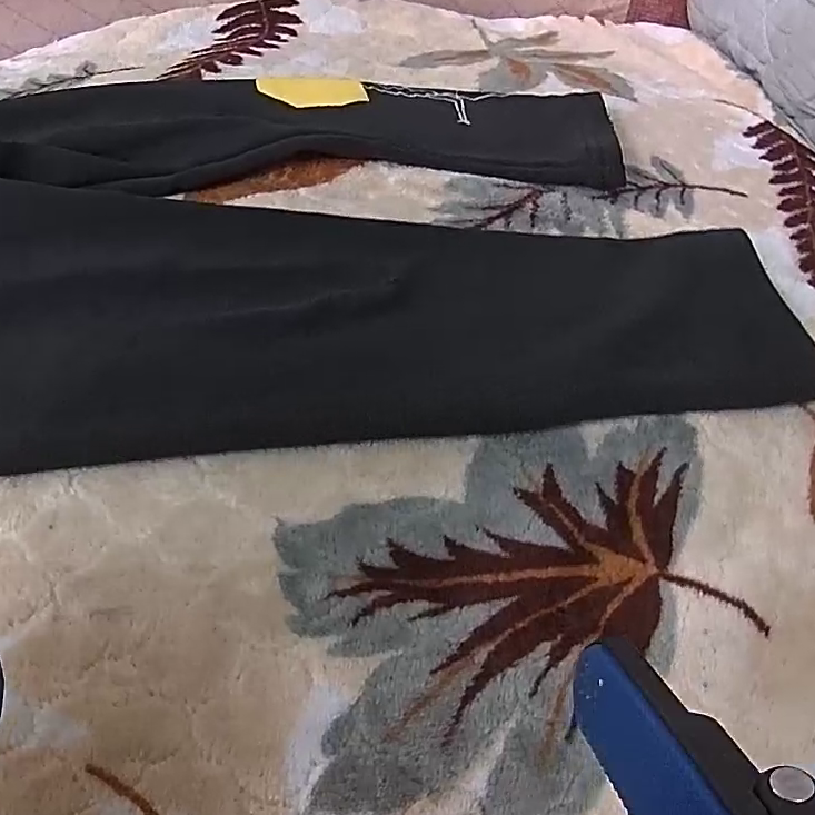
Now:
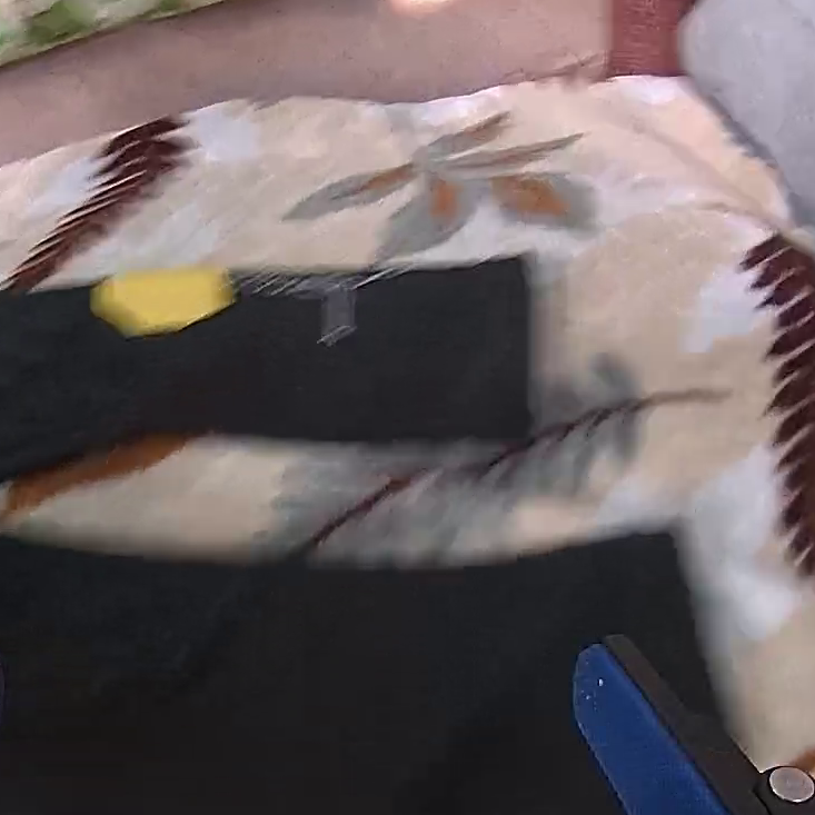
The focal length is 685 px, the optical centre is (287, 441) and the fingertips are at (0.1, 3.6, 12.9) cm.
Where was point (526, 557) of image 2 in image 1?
[643, 237]
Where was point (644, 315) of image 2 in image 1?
[681, 145]
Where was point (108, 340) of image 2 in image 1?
[274, 109]
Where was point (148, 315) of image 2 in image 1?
[302, 99]
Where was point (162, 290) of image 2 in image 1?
[313, 86]
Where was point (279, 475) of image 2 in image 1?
[438, 190]
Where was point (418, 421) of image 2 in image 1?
[540, 167]
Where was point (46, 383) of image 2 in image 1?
[222, 127]
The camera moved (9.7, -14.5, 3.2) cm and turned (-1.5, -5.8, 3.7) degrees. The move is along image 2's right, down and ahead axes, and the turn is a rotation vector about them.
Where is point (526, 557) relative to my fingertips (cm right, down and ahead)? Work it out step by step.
Match in image 1: (643, 237)
Lens distortion: too large to triangulate
Depth by eye: about 21.3 cm
Right of the camera: about 7.9 cm
Down from the camera: about 3.8 cm
Offset = (right, down, depth) - fingertips = (7.9, 3.8, 21.3) - (0.1, 3.6, 12.9) = (7.8, 0.2, 8.4) cm
Would the fingertips close on that exact spot? no
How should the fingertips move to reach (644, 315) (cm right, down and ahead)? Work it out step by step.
Match in image 1: (681, 145)
Lens distortion: too large to triangulate
Depth by eye: about 26.8 cm
Right of the camera: about 15.7 cm
Down from the camera: about -5.6 cm
Offset = (right, down, depth) - fingertips = (15.7, -5.6, 26.8) - (0.1, 3.6, 12.9) = (15.6, -9.2, 13.9) cm
Would the fingertips close on that exact spot? no
